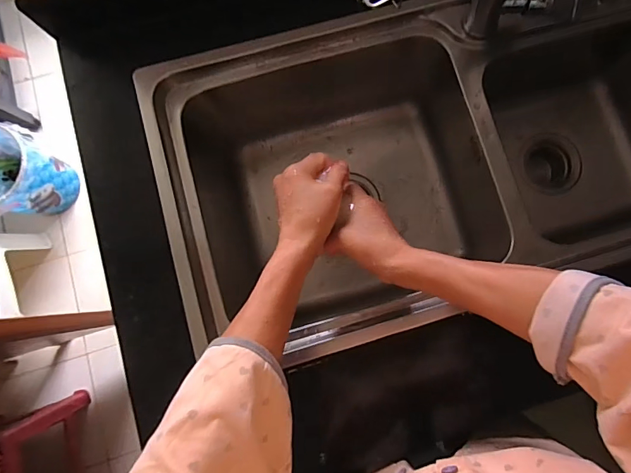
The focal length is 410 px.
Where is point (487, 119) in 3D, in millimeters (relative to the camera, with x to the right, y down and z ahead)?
(221, -151, 485)

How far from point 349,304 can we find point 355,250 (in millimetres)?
286

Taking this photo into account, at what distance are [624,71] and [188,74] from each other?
676 mm

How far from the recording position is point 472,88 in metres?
0.492

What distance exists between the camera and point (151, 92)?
526mm

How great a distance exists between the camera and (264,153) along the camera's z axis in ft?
2.373

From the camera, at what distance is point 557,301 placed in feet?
0.886

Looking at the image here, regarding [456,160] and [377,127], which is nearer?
[456,160]

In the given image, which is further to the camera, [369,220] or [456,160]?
[456,160]

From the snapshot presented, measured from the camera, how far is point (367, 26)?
51.7 cm

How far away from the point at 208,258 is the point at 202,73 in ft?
0.777

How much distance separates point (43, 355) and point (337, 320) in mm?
1133

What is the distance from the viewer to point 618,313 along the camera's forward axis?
0.789 ft

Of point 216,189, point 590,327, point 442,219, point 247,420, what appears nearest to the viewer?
point 590,327

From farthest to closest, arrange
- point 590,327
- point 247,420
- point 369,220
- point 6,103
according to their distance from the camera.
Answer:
point 6,103 → point 369,220 → point 247,420 → point 590,327

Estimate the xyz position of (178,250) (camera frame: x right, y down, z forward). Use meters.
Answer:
(-0.154, 0.014, 0.500)

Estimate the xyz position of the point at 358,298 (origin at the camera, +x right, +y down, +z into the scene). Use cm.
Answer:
(7.2, 9.6, 64.8)

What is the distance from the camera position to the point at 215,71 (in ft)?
1.765

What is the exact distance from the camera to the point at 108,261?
20.57 inches

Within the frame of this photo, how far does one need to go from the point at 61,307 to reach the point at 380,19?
1223 millimetres

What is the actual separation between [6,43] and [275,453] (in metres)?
1.580

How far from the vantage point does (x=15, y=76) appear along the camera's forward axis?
1.401 meters

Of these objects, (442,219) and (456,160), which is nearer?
(456,160)
